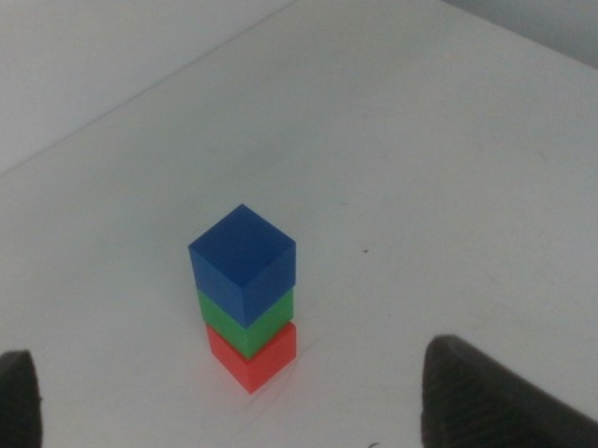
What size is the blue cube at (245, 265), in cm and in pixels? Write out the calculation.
Actual size ≈ 6.8 cm
Edges: (212, 226), (276, 300)
Size in the image = √((276 - 212)² + (300 - 226)²) = 98 px
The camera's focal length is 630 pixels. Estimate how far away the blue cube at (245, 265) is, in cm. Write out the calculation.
Distance = focal length × actual size / size in the image = 630 × 6.8 / 98 = 43.7 cm
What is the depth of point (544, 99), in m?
0.69
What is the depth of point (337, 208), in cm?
63.3
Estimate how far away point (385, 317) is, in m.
0.54
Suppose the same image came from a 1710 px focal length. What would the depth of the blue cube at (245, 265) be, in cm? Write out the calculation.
Distance = focal length × actual size / size in the image = 1710 × 6.8 / 98 = 118.7 cm
